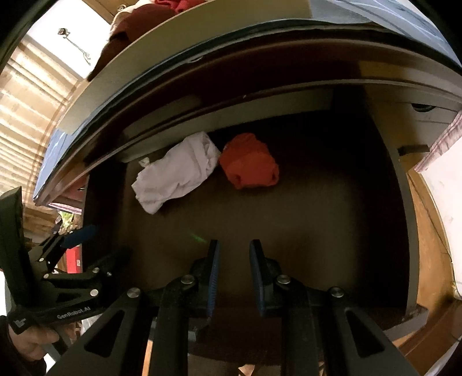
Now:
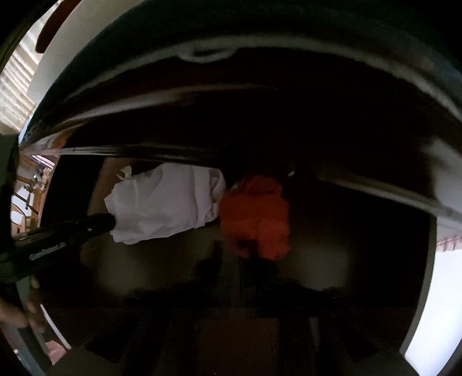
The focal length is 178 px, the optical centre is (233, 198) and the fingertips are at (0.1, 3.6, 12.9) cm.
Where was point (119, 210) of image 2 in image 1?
[144, 188]
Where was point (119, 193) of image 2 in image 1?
[142, 176]
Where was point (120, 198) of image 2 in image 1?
[143, 180]
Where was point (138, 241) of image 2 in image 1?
[162, 203]
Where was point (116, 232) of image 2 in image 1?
[145, 203]
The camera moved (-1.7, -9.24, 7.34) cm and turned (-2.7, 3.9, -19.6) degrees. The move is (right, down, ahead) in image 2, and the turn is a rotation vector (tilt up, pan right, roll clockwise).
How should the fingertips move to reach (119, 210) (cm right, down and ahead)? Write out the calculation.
Match in image 1: (144, 188)
Lens distortion: too large to triangulate
Estimated depth ≈ 15.4 cm
Right of the camera ≈ -11.5 cm
Down from the camera ≈ 1.2 cm
Offset = (right, down, depth) - fingertips = (-11.5, 1.2, 15.4) - (0.1, 3.6, 12.9) = (-11.6, -2.4, 2.5) cm
Between the fingers? no
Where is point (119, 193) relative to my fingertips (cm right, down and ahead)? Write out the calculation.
Match in image 1: (142, 176)
Lens distortion: too large to triangulate
Estimated depth ≈ 15.5 cm
Right of the camera ≈ -11.6 cm
Down from the camera ≈ -0.6 cm
Offset = (right, down, depth) - fingertips = (-11.6, -0.6, 15.5) - (0.1, 3.6, 12.9) = (-11.7, -4.2, 2.6) cm
Between the fingers? no
